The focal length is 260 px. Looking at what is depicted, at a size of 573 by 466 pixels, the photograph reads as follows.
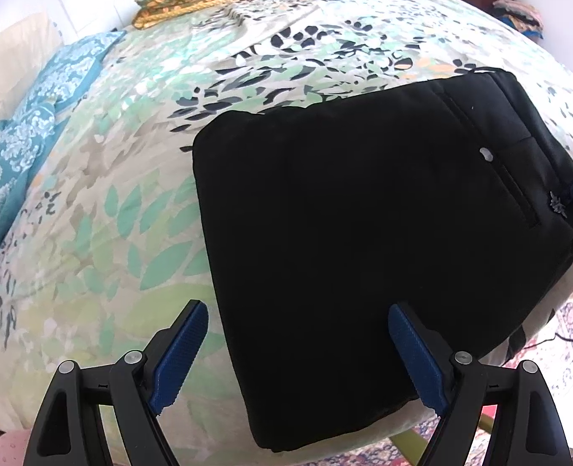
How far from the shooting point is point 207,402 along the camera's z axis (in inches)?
5.33

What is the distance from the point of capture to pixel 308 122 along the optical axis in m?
0.18

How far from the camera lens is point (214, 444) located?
0.12 m

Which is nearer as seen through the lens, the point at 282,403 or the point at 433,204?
the point at 282,403

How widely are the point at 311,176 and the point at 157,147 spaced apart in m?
0.23

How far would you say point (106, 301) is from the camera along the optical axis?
0.620 ft

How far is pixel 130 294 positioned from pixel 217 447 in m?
0.14

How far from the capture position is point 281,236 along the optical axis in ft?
0.47

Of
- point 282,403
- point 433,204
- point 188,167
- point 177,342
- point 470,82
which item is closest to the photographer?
point 177,342

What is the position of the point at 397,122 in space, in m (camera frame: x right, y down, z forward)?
(0.077, -0.078, 0.159)

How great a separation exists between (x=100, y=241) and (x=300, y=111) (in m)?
0.23

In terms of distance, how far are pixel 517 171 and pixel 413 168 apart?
8.1 centimetres

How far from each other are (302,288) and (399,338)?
0.05m

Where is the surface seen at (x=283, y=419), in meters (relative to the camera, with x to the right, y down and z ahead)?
(-0.002, 0.089, 0.102)

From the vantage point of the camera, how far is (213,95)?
0.33 meters

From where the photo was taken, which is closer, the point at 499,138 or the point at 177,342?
the point at 177,342

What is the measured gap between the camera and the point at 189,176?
0.24 m

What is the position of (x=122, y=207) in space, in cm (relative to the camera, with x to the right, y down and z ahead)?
(-17.8, -2.8, 24.2)

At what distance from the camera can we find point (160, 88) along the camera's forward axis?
1.233 ft

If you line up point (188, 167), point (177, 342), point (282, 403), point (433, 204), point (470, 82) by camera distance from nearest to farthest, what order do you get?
point (177, 342), point (282, 403), point (433, 204), point (470, 82), point (188, 167)

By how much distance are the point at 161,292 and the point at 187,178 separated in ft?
0.37

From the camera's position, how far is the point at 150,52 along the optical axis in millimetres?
516

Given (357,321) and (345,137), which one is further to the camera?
(345,137)
